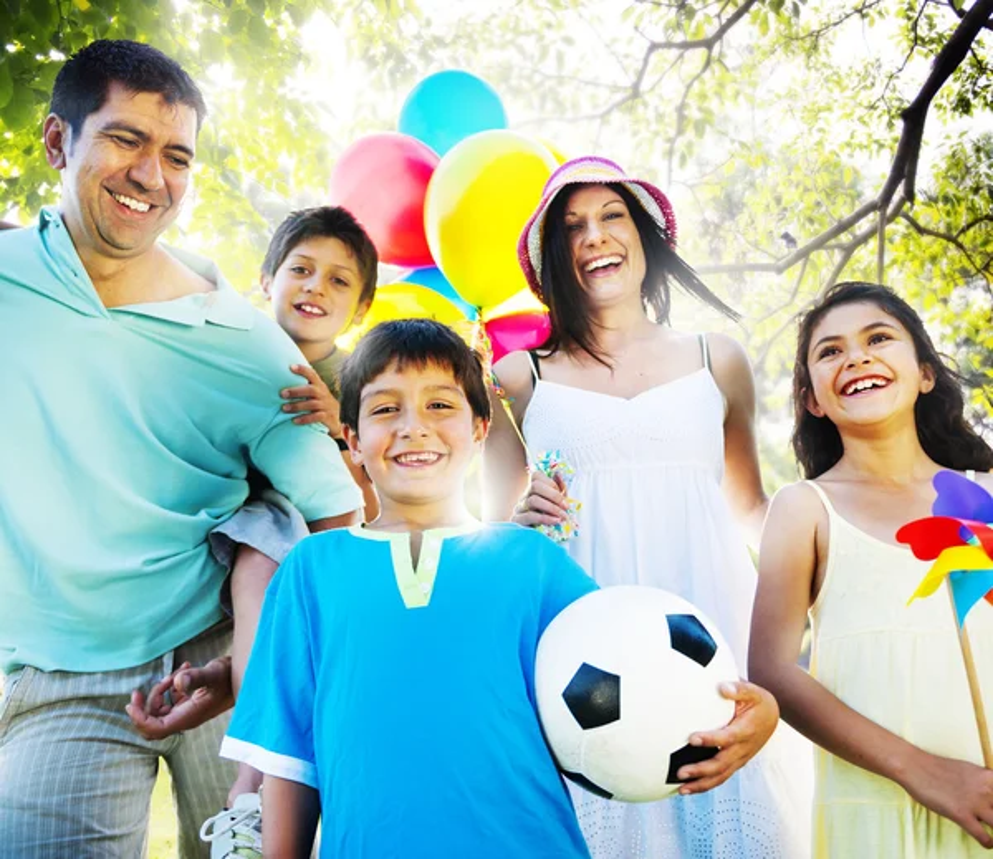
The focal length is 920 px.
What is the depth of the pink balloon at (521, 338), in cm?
323.2
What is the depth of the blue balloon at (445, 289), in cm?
360.5
